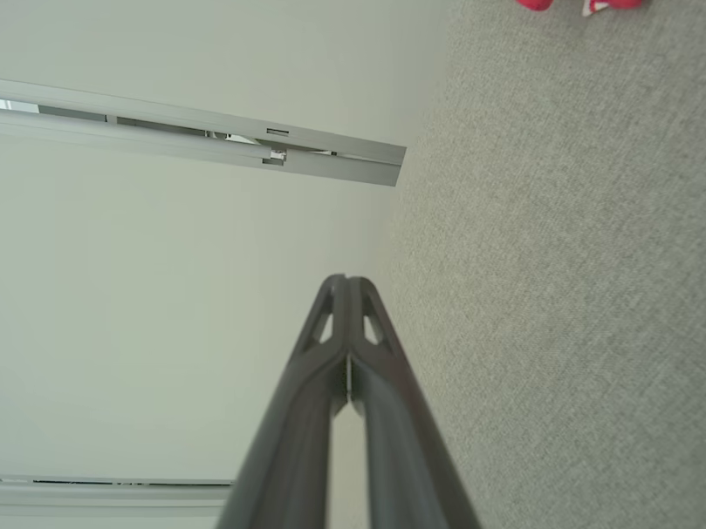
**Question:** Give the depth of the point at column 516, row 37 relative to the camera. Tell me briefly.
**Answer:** Maybe 23.3 centimetres.

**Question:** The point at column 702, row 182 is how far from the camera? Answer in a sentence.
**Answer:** I'd estimate 13.1 centimetres.

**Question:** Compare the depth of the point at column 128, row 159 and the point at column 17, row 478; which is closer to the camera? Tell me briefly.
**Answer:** Closer: the point at column 128, row 159

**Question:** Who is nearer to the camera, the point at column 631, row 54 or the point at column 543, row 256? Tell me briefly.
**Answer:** Going with the point at column 631, row 54.

